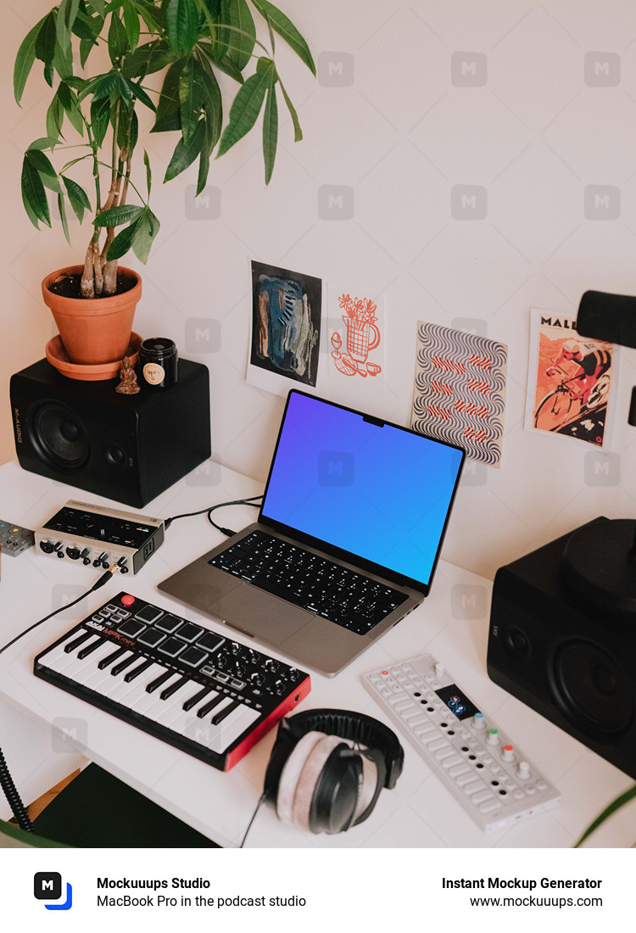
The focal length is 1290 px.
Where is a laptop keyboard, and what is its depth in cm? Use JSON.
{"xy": [309, 581], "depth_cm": 189.4}
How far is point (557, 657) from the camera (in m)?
1.63
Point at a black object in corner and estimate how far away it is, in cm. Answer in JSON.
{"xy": [111, 432], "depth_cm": 204.0}
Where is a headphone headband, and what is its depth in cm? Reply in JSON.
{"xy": [352, 733], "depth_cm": 161.6}
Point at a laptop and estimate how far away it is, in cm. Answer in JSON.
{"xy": [332, 538], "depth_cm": 195.0}
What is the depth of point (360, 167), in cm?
184.7
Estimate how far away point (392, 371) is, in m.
1.94
